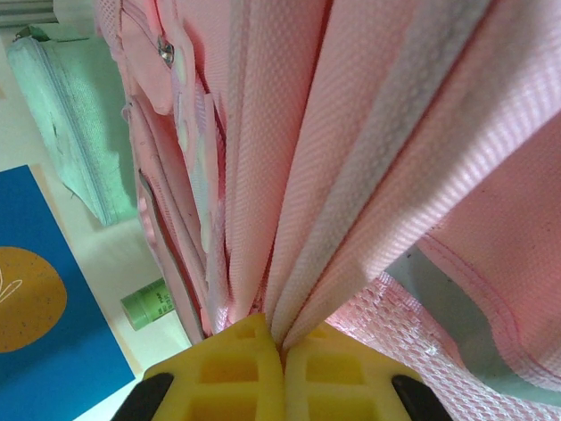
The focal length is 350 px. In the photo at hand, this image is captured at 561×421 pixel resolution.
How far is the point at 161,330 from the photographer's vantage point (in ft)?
2.176

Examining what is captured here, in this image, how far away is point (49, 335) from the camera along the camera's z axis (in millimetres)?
563

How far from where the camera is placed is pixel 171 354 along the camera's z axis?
2.192 ft

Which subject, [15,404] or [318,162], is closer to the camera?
[318,162]

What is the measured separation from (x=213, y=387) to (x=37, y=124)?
643 millimetres

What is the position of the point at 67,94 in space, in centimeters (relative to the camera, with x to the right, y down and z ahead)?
(-22.5, -12.2, 36.2)

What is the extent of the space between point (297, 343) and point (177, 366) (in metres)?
0.025

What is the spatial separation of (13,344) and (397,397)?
0.671 metres

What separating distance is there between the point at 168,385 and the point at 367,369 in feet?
0.119

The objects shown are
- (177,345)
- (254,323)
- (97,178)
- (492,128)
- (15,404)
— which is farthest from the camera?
(177,345)

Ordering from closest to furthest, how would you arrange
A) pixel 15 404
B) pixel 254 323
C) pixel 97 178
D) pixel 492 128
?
pixel 492 128
pixel 254 323
pixel 97 178
pixel 15 404

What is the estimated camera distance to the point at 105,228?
24.76 inches

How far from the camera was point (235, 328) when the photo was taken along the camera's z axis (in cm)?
8.3

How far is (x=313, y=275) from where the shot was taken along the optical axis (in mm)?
76

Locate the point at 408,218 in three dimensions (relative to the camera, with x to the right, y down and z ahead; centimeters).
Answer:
(2.3, 0.1, 6.3)

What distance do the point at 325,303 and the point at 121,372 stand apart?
66.9cm

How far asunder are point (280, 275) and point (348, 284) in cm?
1.8

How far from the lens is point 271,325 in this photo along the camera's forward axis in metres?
0.082

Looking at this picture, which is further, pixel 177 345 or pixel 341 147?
pixel 177 345

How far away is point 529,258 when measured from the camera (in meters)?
0.101

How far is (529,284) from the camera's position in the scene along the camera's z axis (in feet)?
0.336

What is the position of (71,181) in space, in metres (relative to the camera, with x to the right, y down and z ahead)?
(-0.290, -0.040, 0.479)

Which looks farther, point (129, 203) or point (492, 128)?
point (129, 203)
